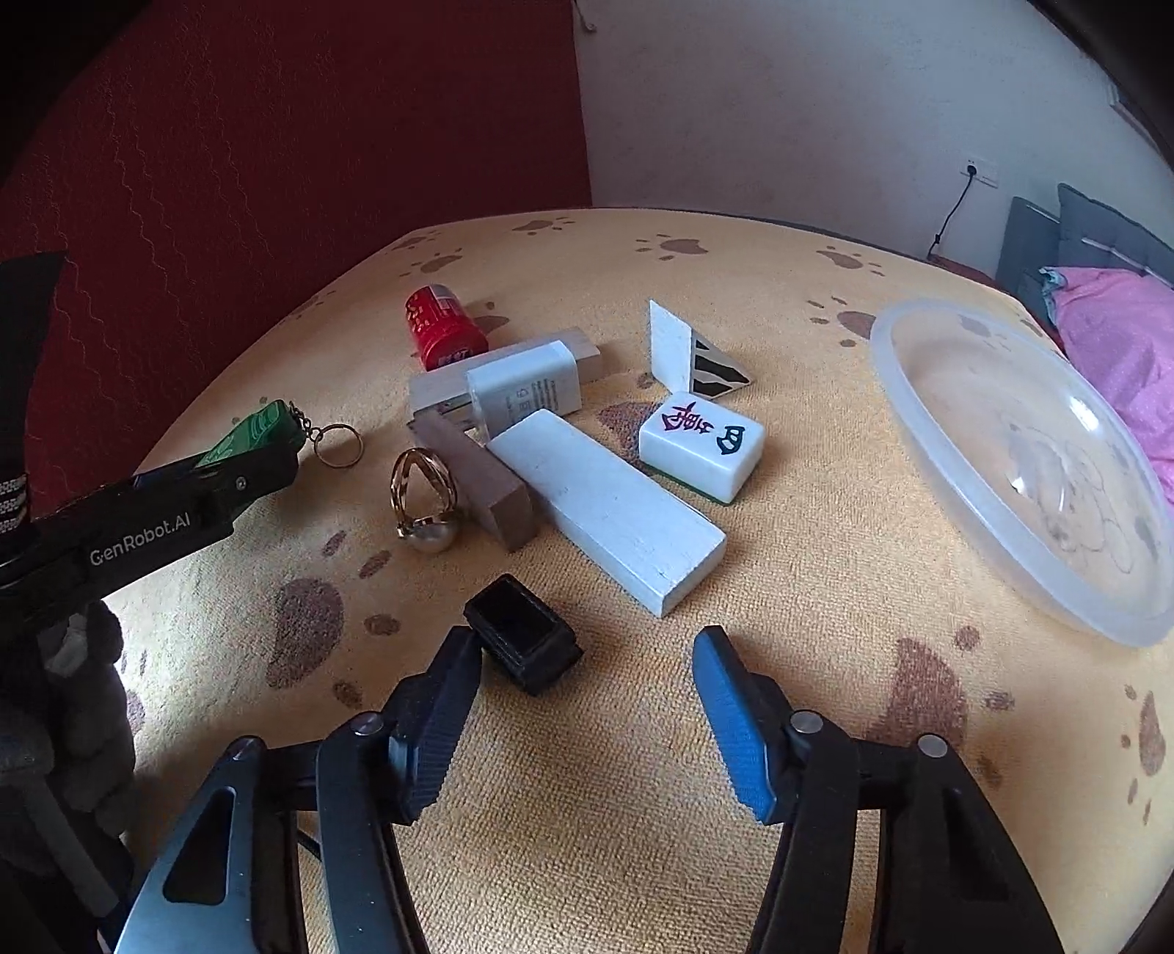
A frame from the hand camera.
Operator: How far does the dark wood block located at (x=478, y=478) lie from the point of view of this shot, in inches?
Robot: 5.4
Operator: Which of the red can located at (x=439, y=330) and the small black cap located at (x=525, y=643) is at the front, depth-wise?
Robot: small black cap
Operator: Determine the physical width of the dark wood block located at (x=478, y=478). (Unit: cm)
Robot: 1.7
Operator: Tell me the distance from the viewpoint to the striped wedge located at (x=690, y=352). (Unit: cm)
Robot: 16.3
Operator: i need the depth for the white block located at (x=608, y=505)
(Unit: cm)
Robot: 14.1
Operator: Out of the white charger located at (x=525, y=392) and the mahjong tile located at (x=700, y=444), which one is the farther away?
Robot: white charger
